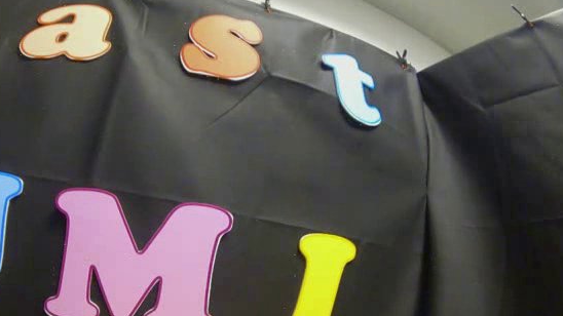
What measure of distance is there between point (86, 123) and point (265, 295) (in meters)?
0.614

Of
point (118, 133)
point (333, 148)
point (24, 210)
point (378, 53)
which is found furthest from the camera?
point (378, 53)

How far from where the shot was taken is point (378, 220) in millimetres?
900

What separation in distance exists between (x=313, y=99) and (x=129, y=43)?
52.8 centimetres

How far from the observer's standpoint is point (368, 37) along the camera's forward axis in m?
1.471

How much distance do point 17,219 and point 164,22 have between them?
73.6cm

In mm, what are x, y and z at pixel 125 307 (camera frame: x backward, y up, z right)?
(-553, -346, -309)

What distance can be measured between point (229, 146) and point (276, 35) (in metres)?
0.506

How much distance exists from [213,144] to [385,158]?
0.537 m

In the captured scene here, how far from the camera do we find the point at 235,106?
0.834 metres

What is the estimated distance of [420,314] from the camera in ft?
2.921

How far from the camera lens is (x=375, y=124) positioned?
3.419 ft

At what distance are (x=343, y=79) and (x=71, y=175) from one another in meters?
0.875

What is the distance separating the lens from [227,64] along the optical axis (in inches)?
35.07

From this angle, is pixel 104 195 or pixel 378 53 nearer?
pixel 104 195

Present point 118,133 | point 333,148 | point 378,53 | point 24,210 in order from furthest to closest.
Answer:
point 378,53
point 333,148
point 118,133
point 24,210

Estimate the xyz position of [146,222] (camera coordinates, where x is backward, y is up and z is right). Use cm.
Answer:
(-63.2, -14.9, -28.0)

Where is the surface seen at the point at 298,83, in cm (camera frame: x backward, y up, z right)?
(-95.7, 24.8, 6.1)

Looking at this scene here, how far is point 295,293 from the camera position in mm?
722

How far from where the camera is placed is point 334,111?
972 millimetres

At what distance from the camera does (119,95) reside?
2.314 ft

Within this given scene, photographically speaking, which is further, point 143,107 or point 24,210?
point 143,107

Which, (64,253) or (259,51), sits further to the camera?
(259,51)
